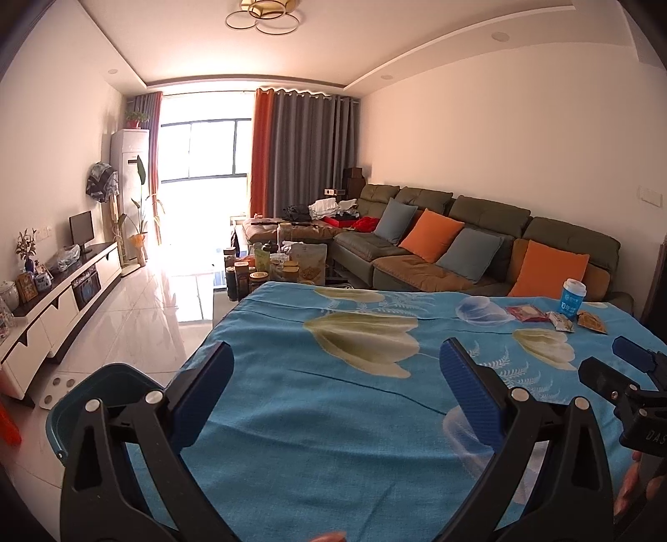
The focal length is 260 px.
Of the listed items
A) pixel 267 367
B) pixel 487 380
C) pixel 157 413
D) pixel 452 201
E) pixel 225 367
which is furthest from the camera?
pixel 452 201

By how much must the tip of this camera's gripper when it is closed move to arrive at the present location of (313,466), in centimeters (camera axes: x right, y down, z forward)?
(-1.7, 11.4, 2.1)

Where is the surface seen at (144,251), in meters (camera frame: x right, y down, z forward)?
(-2.434, -0.228, 2.592)

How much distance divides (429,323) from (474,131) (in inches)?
87.57

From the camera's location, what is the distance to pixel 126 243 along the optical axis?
92.31 inches

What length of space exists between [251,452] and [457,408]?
0.196m

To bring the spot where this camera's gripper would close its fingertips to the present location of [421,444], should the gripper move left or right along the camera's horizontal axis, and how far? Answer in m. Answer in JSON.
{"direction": "right", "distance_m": 0.072}

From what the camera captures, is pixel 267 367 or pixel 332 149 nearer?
pixel 267 367

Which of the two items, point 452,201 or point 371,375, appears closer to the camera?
point 371,375

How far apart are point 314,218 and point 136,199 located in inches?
92.87

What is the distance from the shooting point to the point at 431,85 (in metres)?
2.142

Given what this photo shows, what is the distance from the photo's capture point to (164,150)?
2870mm

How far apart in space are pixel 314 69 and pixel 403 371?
11.635 ft

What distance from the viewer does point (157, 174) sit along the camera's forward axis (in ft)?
9.050

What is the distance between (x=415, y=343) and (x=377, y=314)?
0.293ft

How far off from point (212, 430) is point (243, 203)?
3.926 metres

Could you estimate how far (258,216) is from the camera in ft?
10.969

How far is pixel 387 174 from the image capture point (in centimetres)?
314.9

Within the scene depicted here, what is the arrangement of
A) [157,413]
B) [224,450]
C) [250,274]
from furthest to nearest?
[250,274] → [224,450] → [157,413]

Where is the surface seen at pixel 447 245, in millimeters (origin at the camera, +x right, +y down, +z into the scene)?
(814, -173, 1770)

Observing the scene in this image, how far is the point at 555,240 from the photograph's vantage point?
3.814 ft

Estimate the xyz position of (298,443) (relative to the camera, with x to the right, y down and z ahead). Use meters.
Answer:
(-0.031, 0.140, 0.170)

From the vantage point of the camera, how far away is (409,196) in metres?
2.450

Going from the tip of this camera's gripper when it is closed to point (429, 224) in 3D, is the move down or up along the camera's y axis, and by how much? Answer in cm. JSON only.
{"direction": "up", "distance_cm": 39.1}

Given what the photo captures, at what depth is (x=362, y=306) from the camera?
0.412 meters

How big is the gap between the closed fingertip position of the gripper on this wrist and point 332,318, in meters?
0.242

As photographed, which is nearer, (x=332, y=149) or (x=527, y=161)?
(x=527, y=161)
